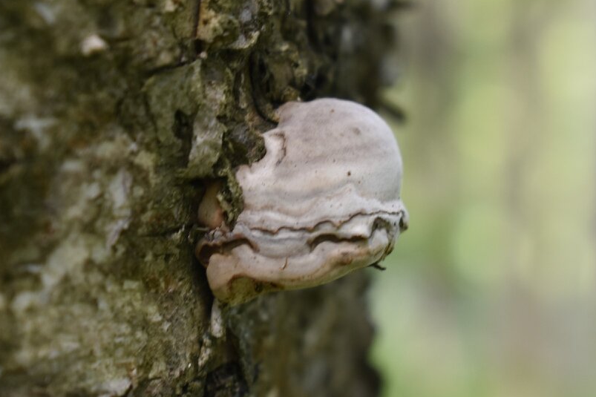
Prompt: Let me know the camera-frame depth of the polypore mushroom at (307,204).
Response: Approximately 38.6 cm

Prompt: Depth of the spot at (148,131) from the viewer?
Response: Approximately 37.0 cm

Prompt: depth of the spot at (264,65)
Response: Approximately 41.5 cm

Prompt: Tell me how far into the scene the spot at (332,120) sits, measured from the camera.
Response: Approximately 40.1 cm

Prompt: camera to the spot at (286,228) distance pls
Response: Approximately 38.4 cm

